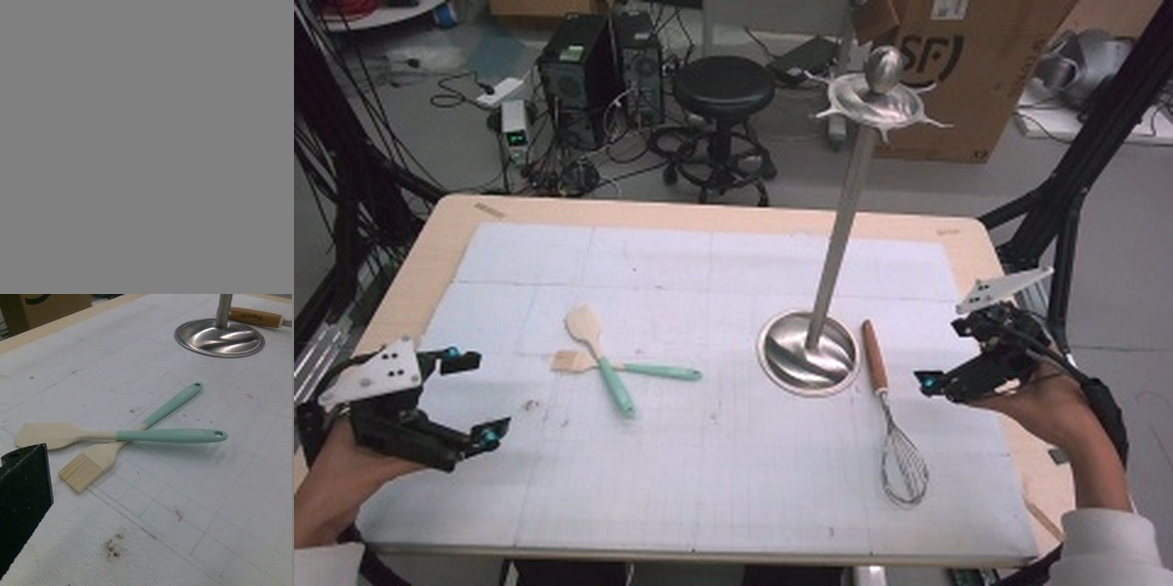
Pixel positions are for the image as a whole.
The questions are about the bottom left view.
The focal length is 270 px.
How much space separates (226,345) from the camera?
0.411 meters

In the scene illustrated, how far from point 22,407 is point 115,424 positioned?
0.114 m

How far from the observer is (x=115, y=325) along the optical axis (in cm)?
47.8

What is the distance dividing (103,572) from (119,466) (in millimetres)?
93

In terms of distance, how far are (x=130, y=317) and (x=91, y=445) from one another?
33.7 cm

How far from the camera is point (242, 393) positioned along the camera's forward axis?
327mm

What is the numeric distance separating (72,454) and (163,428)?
3.82 inches

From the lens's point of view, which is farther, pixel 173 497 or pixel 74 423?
pixel 74 423

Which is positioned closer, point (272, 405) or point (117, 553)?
point (117, 553)

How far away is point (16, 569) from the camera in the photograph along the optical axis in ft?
0.598

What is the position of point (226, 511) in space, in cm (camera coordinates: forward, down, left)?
(21.2, 5.8, -6.6)

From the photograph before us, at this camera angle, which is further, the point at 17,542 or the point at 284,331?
the point at 284,331

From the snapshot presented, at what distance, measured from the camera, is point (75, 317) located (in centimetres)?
50.5

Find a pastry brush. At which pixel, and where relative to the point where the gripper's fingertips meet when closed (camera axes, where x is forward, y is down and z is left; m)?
(170, 405), offset (0.189, -0.047, -0.017)

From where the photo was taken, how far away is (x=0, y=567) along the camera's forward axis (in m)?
0.067

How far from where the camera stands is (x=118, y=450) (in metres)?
0.258

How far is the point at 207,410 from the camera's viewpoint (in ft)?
0.999

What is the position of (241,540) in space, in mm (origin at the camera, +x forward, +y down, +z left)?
(195, 75, -71)
